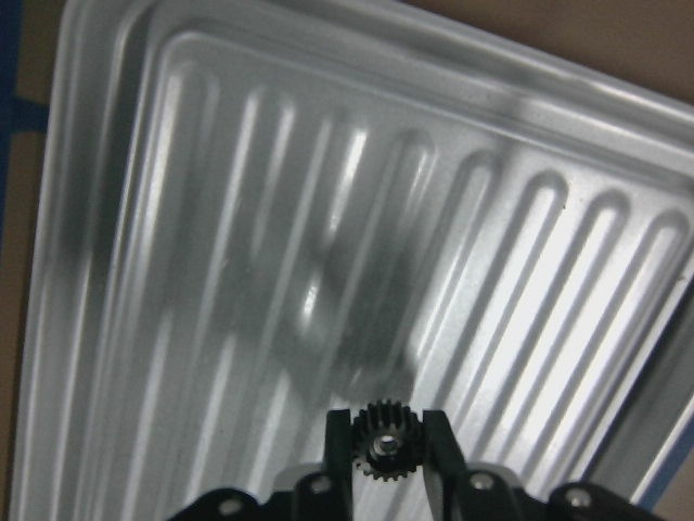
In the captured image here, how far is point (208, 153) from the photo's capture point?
5.38 inches

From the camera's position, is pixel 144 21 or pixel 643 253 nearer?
pixel 144 21

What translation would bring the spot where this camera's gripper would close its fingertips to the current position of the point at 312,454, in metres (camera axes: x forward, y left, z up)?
(0.011, 0.024, -0.008)

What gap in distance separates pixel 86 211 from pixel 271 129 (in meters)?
0.056

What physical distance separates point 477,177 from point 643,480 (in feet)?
0.416

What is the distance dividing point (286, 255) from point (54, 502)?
0.395 ft

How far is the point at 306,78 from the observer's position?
13.1 cm

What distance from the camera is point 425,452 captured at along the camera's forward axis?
0.133m

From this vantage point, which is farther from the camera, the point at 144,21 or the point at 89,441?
the point at 89,441

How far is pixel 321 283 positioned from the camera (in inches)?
5.93

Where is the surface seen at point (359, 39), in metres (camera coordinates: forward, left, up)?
(0.128, -0.003, 0.056)

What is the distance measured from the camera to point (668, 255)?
0.152 metres

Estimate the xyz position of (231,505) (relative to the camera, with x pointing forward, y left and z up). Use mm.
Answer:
(105, 25, -51)

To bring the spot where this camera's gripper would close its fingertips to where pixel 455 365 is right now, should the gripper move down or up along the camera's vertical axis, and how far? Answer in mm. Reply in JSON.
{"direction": "up", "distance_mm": 24}

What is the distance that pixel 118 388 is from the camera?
160 millimetres

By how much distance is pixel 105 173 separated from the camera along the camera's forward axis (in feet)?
0.445

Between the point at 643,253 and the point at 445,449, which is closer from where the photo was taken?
the point at 445,449

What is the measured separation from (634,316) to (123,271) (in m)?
0.156

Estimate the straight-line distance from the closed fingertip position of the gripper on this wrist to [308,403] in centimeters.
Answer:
2.8

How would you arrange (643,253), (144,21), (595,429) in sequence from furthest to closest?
(595,429) → (643,253) → (144,21)

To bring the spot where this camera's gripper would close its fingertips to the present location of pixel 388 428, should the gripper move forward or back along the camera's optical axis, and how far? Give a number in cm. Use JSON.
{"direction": "back", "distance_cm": 2.1}

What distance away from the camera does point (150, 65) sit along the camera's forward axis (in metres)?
0.128

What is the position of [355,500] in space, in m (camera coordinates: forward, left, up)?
(0.107, -0.001, -0.051)

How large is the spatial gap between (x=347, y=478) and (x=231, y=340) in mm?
60

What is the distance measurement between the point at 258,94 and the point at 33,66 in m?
0.058

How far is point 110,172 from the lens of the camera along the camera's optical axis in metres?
0.136

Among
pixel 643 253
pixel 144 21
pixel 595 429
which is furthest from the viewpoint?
pixel 595 429
